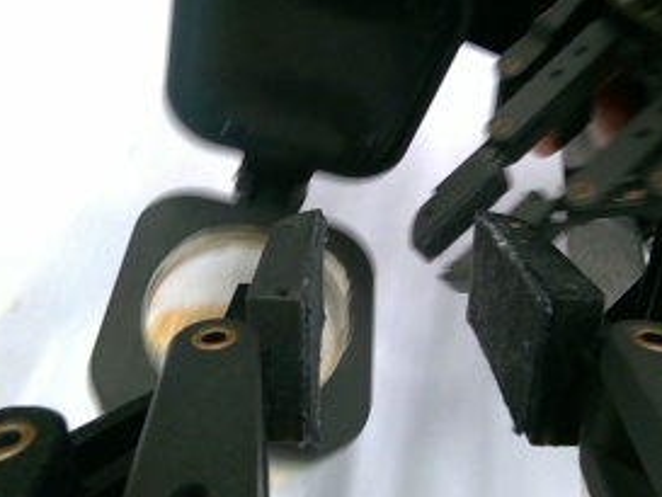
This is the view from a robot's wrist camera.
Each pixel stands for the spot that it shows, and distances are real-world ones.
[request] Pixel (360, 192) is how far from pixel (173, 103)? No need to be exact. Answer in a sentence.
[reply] The vector from pixel (173, 103) to pixel (360, 192) has a length of 15 centimetres.
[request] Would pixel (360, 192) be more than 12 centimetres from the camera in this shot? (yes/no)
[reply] Yes.
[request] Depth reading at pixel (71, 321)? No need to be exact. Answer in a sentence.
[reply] The camera depth at pixel (71, 321) is 21 centimetres.
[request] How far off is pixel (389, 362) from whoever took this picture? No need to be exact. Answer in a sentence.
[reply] Pixel (389, 362) appears at a camera distance of 24 centimetres.
